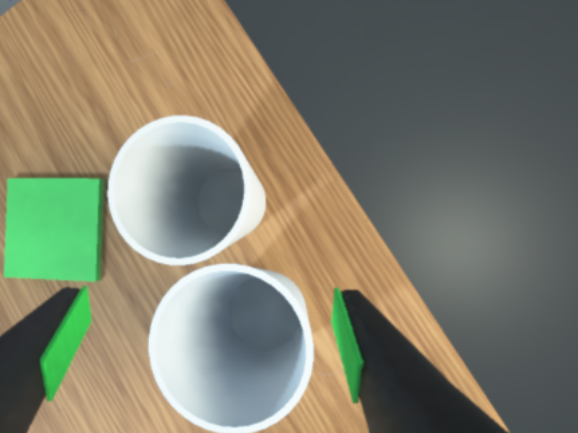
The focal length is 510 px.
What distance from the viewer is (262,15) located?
131.9 centimetres

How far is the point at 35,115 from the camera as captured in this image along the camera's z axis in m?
0.36

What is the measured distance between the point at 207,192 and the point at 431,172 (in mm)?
1003

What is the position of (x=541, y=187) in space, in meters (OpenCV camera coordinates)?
(0.579, -0.068, 1.236)

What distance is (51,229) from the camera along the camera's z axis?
354 millimetres

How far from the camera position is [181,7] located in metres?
0.35

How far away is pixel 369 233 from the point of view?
1.105 feet

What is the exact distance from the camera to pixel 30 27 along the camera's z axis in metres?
0.37

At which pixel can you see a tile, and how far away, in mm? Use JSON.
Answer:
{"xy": [54, 228], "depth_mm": 354}

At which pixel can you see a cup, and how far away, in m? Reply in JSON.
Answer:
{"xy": [232, 347], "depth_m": 0.321}

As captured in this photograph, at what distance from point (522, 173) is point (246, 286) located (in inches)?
42.30

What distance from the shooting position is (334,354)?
337 millimetres

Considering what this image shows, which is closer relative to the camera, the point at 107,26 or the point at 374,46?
the point at 107,26

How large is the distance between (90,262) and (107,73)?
137mm

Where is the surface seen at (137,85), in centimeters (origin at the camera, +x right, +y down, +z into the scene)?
(-10.8, -9.4, 35.7)

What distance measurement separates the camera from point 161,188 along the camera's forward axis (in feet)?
0.95

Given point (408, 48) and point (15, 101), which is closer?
point (15, 101)

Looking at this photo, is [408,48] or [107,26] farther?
[408,48]

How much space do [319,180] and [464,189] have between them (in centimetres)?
99.5
